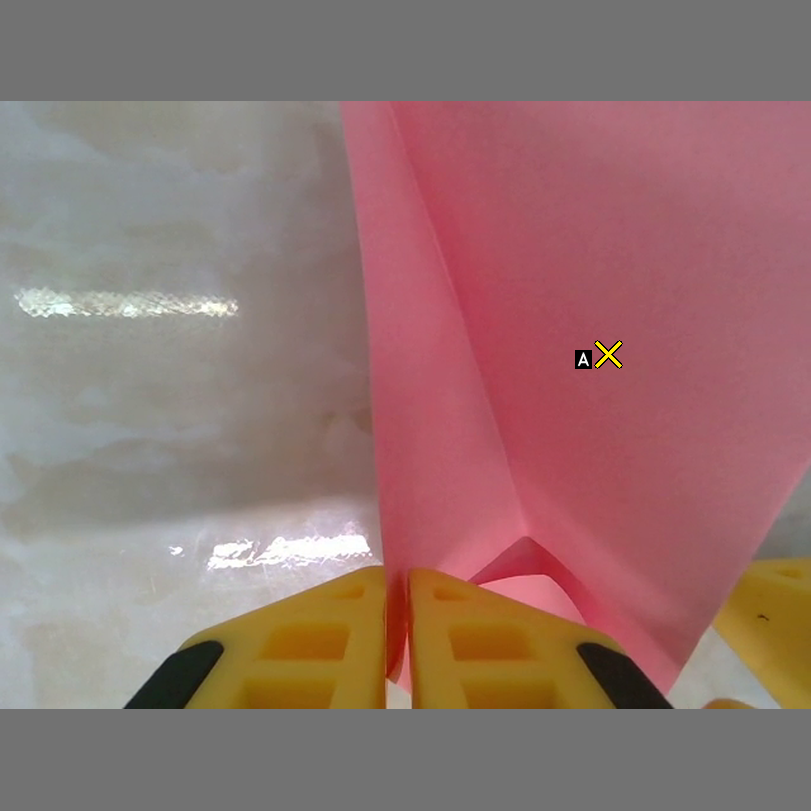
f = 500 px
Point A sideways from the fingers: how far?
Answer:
Looks like 4.9 cm right.
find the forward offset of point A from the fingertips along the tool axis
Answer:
Close to 4.2 cm.
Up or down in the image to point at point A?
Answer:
Up.
